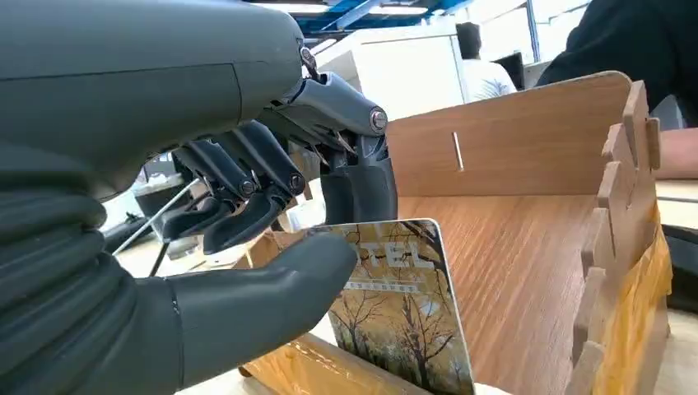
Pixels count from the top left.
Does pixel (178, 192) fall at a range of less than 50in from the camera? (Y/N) Y.
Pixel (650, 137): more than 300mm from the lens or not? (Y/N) N.
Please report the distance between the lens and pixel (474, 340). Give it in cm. 16.3
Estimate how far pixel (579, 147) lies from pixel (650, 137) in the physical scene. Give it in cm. 3.1
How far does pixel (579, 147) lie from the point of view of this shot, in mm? 184
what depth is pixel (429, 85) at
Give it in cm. 48.3
